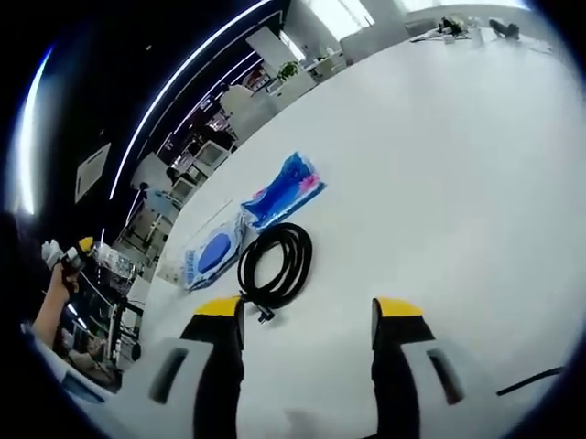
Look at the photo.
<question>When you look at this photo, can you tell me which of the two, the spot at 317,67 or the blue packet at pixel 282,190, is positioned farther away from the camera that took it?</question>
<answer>spot at 317,67</answer>
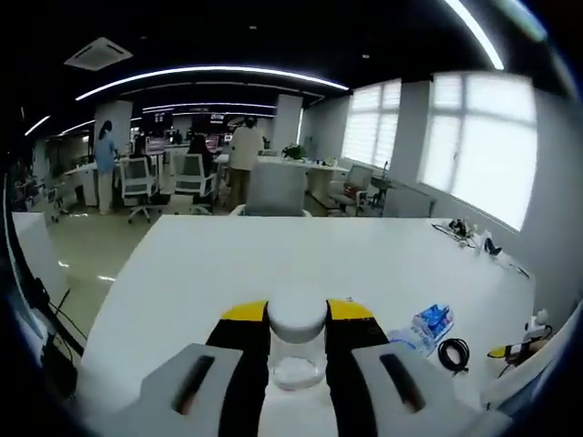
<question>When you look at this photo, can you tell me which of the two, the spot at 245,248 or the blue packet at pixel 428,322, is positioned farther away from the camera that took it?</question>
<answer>spot at 245,248</answer>
